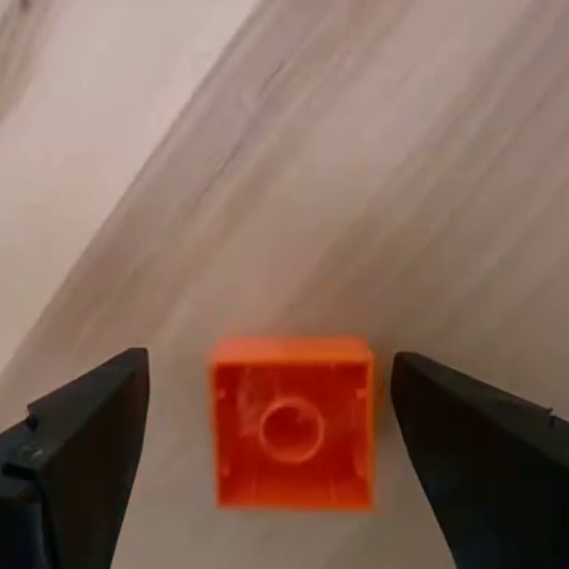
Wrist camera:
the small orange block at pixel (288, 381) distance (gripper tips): 8 millimeters.
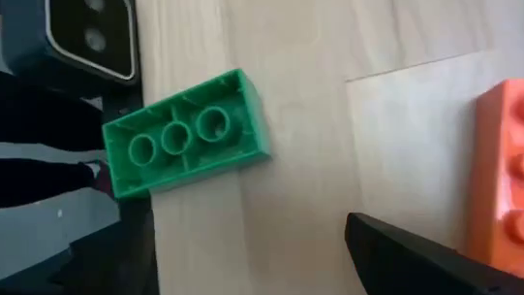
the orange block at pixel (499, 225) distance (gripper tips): 69 millimeters.
